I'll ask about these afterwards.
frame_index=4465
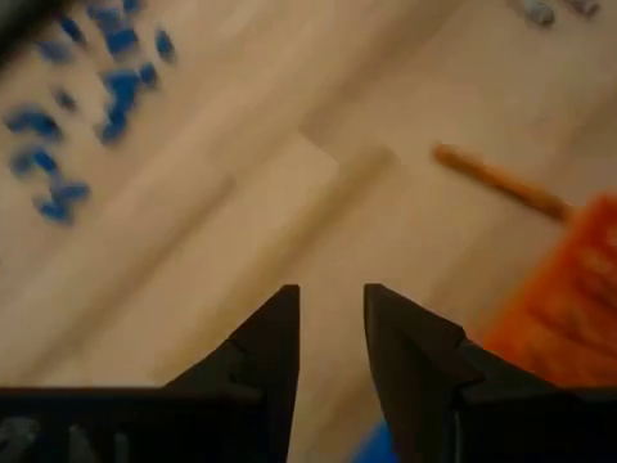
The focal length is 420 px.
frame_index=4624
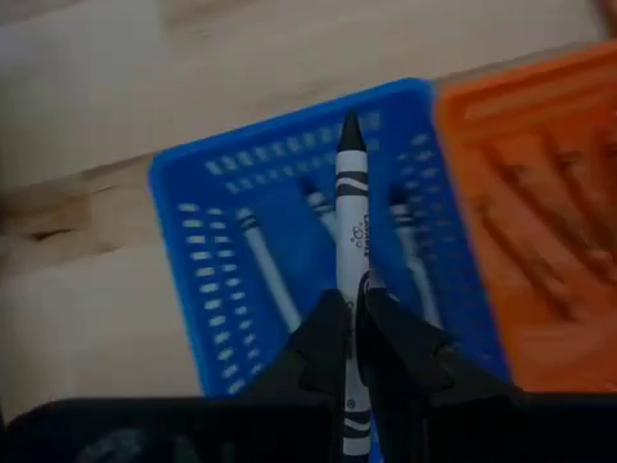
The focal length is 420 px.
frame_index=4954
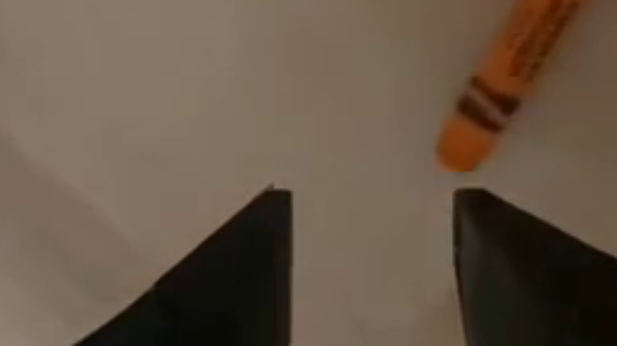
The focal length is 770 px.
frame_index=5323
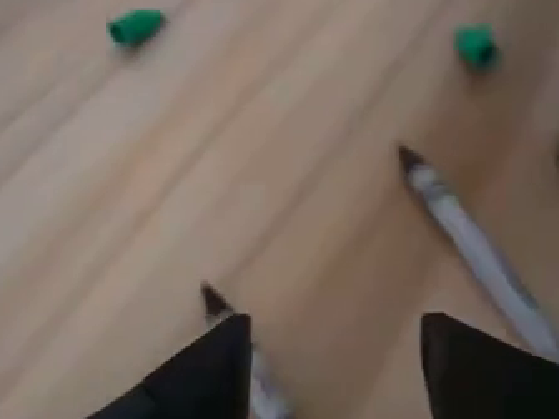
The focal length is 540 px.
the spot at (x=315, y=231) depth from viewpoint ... 16.7 cm
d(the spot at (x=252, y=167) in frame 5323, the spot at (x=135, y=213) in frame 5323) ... 4.1 cm
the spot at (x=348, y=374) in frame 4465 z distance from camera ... 22.9 cm
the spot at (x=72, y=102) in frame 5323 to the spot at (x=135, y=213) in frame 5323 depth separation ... 3.2 cm
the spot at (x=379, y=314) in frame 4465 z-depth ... 9.0 cm
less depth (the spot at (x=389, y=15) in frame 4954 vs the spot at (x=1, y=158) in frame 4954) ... The spot at (x=389, y=15) in frame 4954
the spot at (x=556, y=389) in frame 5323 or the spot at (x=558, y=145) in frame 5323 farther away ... The spot at (x=558, y=145) in frame 5323
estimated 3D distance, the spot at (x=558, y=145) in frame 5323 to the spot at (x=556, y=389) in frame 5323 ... 12.3 cm
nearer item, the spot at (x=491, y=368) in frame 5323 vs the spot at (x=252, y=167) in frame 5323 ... The spot at (x=491, y=368) in frame 5323
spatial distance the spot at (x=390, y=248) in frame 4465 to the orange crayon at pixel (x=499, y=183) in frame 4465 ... 7.4 cm
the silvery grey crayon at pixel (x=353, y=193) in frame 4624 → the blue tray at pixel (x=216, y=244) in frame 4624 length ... 10.8 cm
